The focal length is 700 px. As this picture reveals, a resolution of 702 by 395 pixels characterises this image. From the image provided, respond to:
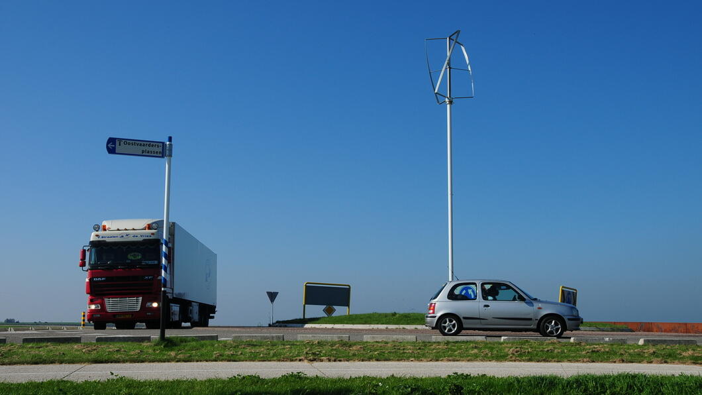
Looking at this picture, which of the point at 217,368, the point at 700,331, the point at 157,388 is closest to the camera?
the point at 157,388

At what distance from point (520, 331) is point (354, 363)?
29.7 feet

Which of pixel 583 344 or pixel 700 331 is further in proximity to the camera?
pixel 700 331

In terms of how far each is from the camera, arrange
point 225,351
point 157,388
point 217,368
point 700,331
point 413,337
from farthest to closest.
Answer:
point 700,331 > point 413,337 > point 225,351 > point 217,368 > point 157,388

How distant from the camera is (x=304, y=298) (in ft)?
101

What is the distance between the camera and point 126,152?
17094 millimetres

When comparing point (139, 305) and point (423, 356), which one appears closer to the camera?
point (423, 356)

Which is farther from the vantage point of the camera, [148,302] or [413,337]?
[148,302]

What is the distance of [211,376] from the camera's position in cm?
978

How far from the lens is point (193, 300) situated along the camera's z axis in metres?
30.0

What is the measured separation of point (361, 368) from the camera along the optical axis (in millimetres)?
10844

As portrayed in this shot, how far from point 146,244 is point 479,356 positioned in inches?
574

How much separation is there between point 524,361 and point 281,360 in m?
4.27

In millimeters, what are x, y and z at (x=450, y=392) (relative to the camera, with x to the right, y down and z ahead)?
(1142, 2242, 8070)

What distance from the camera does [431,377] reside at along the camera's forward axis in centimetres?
948

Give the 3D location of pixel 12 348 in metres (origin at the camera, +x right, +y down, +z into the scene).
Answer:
(-6.66, 2.98, 13.77)

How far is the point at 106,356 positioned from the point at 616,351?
31.2ft

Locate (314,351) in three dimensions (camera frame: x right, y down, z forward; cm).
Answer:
(-68, 292, 1328)

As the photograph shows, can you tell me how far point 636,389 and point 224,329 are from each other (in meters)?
19.1

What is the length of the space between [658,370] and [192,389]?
7.11 meters

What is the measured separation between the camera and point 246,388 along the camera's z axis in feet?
27.3

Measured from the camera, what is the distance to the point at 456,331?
19422 millimetres

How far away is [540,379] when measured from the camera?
878cm
